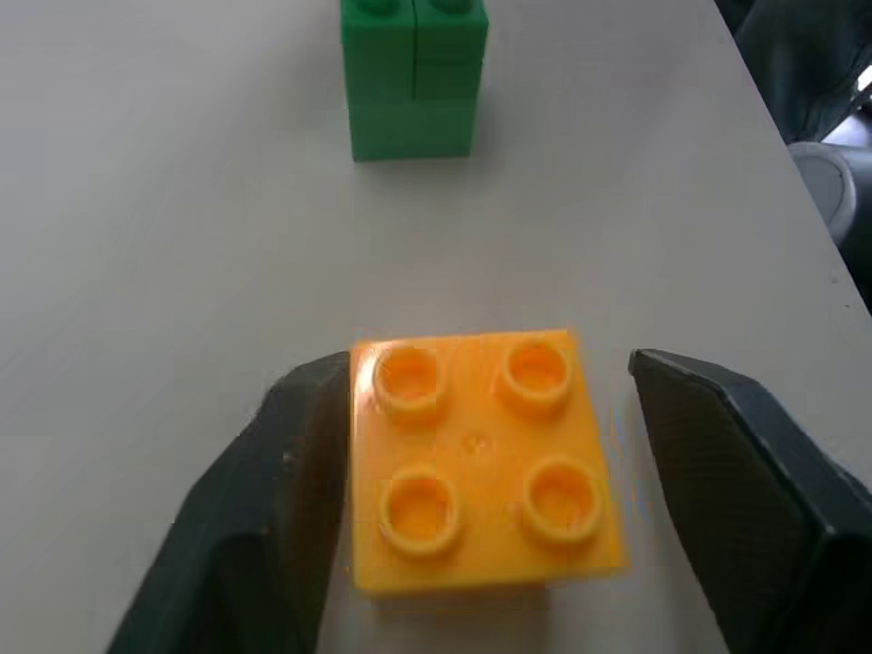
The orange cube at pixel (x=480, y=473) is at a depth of 75 millimeters.
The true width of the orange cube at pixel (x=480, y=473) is 35 millimeters.
